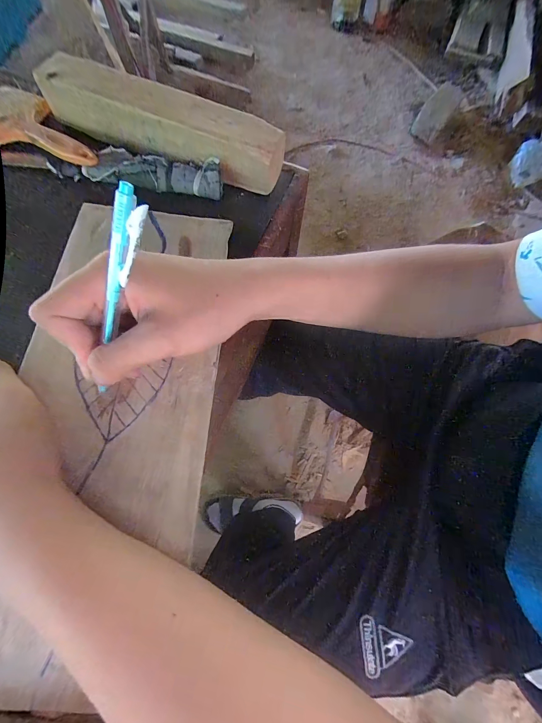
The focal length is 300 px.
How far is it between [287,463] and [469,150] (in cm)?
163.5

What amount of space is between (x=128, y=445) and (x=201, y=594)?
0.333 ft

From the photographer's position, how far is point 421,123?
1.481 metres

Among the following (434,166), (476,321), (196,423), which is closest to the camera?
(196,423)

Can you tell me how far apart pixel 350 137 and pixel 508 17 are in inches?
29.90

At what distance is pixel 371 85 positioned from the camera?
141.9cm

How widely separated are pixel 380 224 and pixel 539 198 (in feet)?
2.166

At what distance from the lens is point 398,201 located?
4.139ft

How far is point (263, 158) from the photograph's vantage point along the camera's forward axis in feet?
0.910

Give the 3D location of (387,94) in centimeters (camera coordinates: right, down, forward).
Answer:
(53.9, -123.4, 142.2)

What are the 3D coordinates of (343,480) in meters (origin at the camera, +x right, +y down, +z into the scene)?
(0.214, 0.363, 0.876)

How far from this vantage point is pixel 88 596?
130 mm

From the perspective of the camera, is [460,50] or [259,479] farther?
[460,50]

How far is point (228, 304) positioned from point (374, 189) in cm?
140.8

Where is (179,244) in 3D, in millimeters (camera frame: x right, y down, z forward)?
(-84, -104, 271)

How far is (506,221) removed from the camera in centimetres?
131.1

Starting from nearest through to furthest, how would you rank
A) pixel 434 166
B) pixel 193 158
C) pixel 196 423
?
pixel 196 423 → pixel 193 158 → pixel 434 166

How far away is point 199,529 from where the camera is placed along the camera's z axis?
0.785m

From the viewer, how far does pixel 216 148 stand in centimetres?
28.2

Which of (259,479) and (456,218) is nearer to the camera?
(259,479)

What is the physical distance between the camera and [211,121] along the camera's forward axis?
0.921 feet

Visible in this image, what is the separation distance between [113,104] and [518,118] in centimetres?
177.3

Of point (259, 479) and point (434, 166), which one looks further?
point (434, 166)
